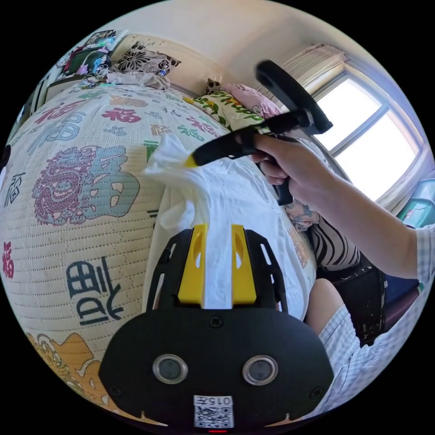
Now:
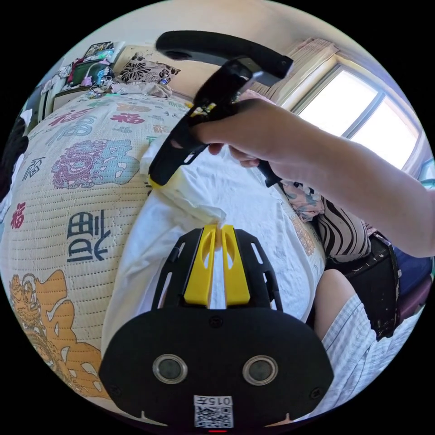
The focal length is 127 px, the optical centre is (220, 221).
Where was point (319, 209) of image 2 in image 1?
[314, 219]
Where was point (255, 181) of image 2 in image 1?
[258, 195]
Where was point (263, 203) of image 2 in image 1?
[266, 221]
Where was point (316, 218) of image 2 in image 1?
[310, 228]
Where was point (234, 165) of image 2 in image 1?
[238, 177]
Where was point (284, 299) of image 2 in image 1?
hidden
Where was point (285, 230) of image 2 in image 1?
[285, 249]
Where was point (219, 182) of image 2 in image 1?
[227, 203]
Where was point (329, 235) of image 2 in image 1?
[321, 245]
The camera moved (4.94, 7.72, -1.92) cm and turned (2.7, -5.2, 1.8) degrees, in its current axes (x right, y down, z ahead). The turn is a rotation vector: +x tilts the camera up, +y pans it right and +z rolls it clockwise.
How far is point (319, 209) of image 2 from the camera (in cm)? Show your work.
In image 1: (314, 219)
Lens distortion: too large to triangulate
Depth by eye ≈ 65.0 cm
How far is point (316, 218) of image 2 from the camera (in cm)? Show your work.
In image 1: (310, 228)
Lens distortion: too large to triangulate
Depth by eye ≈ 73.5 cm
